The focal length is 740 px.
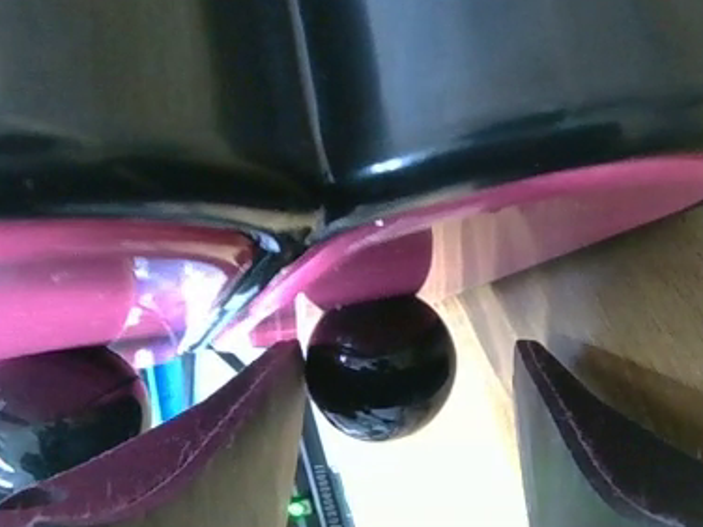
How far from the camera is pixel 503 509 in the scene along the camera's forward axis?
18.3cm

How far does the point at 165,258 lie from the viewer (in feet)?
0.226

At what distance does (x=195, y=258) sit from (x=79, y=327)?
46 millimetres

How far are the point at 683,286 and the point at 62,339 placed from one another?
0.310ft

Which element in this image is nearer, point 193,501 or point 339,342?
point 193,501

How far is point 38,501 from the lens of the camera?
0.077 meters

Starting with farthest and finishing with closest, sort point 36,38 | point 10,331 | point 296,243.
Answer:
point 10,331, point 296,243, point 36,38

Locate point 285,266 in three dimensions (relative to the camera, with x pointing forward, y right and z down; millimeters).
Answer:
(81, -7, 0)

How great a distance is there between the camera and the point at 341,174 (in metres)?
0.061

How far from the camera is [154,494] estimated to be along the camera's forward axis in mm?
78

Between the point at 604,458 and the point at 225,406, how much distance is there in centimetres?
5.5

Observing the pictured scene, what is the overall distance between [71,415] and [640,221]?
0.089 metres

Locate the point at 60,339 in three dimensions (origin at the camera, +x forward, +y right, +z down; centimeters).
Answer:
(11.3, -4.2, 1.1)

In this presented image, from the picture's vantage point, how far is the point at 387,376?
135 millimetres

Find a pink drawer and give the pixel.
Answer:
(507, 228)

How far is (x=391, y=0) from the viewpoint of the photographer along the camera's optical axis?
58 millimetres

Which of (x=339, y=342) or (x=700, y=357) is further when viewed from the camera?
(x=339, y=342)

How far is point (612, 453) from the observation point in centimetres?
8.5
